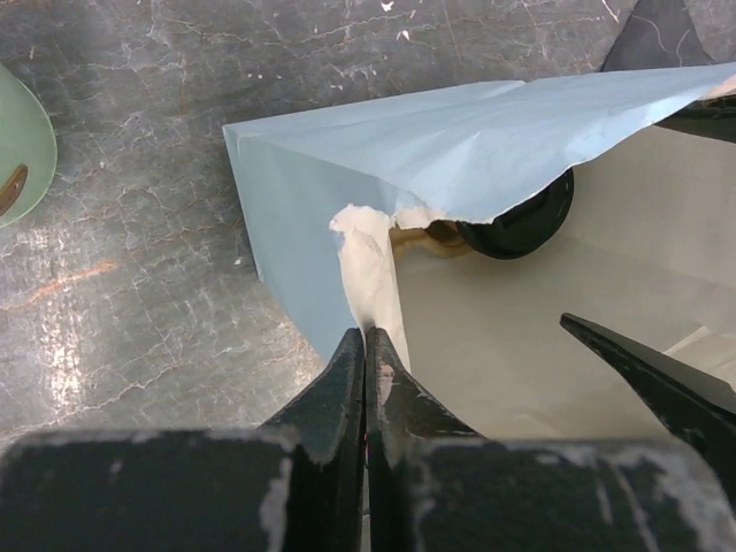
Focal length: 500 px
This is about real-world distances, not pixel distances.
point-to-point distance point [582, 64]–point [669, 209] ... 254 mm
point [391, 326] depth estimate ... 139 mm
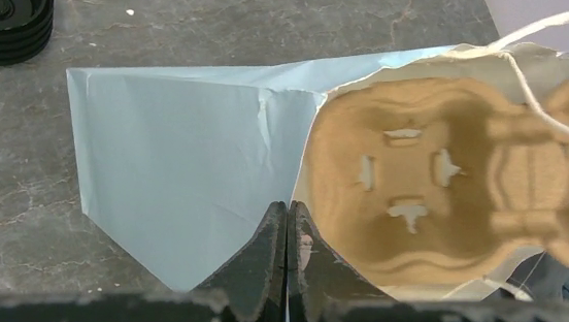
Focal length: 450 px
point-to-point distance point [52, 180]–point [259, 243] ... 322 mm
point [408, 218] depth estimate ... 219 mm
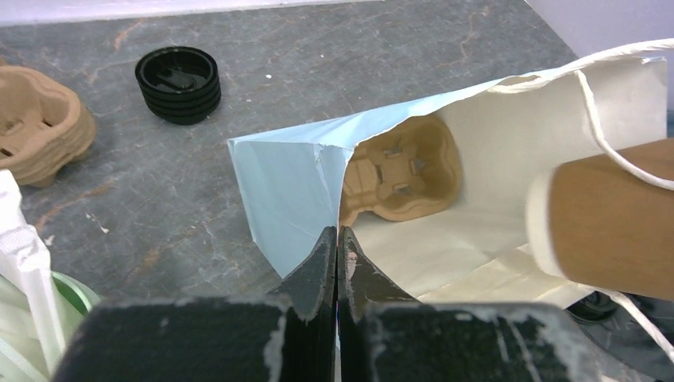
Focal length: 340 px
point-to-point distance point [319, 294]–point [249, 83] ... 461 mm
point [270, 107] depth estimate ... 472 mm
